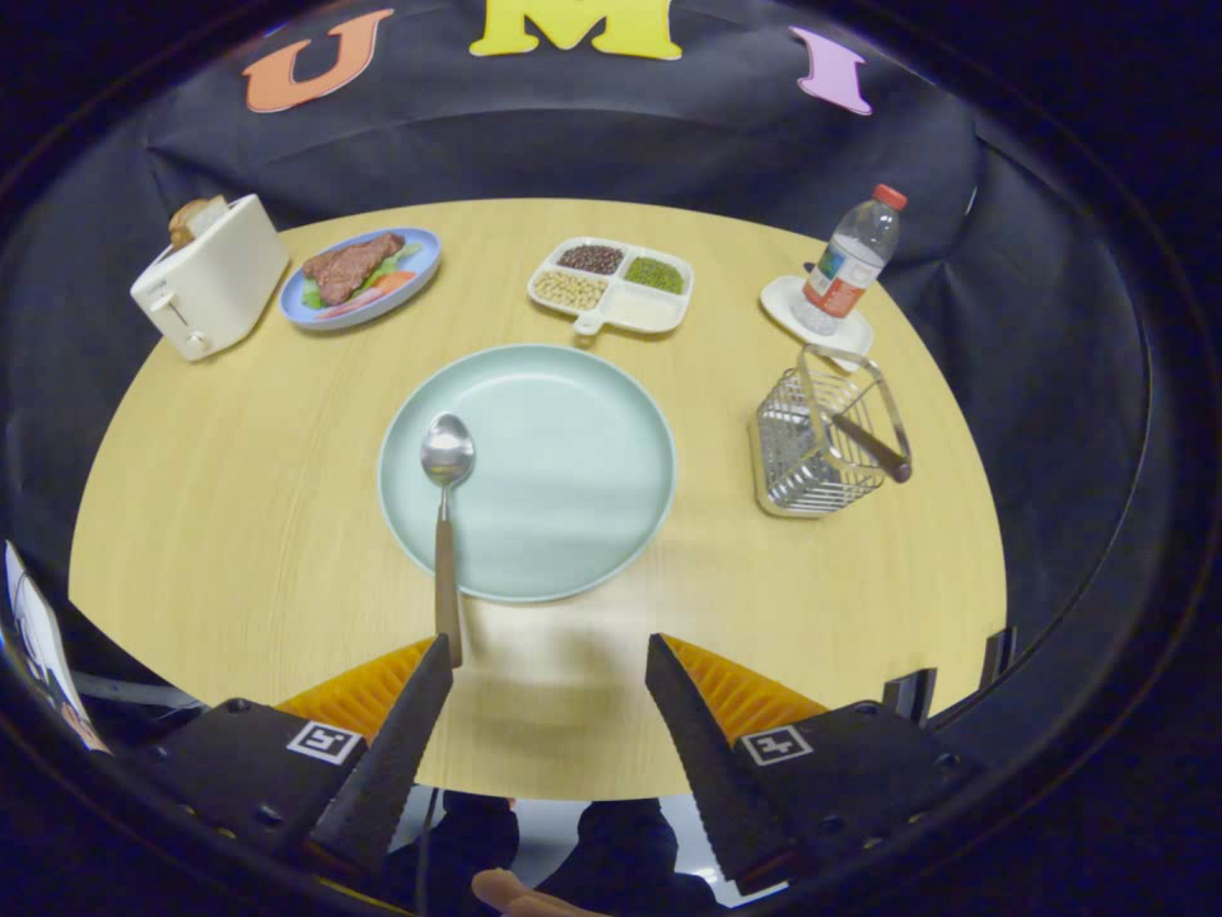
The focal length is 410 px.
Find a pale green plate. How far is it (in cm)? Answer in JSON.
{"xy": [579, 510], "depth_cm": 27.2}
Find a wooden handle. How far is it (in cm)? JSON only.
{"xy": [871, 447], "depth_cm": 19.4}
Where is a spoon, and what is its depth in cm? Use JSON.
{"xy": [446, 510], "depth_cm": 24.8}
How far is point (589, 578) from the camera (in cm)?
23.9
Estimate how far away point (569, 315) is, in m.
0.38
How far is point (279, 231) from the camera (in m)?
0.55
